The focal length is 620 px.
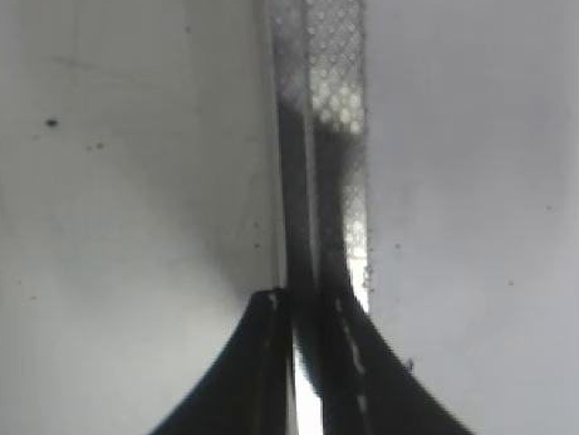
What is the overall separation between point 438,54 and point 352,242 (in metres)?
0.036

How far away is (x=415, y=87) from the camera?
107 millimetres

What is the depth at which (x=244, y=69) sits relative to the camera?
0.103 meters

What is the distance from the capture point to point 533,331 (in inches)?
5.19

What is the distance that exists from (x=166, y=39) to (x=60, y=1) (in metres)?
0.019

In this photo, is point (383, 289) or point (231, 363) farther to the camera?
point (383, 289)

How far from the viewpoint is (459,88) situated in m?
0.108

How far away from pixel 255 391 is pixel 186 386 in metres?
0.053

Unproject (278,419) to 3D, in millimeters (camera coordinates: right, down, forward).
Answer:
(-2, 30, 96)

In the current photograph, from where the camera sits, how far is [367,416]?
0.079 metres

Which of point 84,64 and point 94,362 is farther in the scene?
point 94,362

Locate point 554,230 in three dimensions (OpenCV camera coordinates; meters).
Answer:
(0.052, 0.002, 0.123)

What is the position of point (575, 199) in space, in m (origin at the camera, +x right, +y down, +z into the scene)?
(0.055, -0.004, 0.121)

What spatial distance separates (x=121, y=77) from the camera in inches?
4.03

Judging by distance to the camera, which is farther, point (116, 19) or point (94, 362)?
point (94, 362)

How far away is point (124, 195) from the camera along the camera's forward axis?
0.368 feet

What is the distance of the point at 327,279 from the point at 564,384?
0.062 m

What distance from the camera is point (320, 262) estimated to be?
11.3 cm

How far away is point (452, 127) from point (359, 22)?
0.026 meters

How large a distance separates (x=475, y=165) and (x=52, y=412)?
99 mm

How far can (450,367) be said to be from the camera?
0.131m
